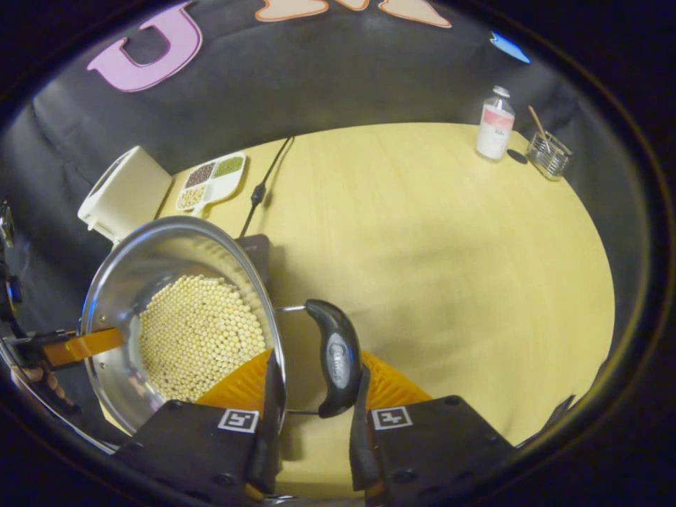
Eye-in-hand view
> Point <481, 205> vs point <305, 421>: is the first one farther from the camera? Write 1 for yes and 0 for no.
1
> Is point <315, 265> at less than 14 cm from the camera? Write 1 for yes and 0 for no.
0
> How far away does point <398, 240> sit from the point where this was shot?
Estimated at 28.7 cm.
> Depth reading at point <443, 129>?
41.2 cm or so.
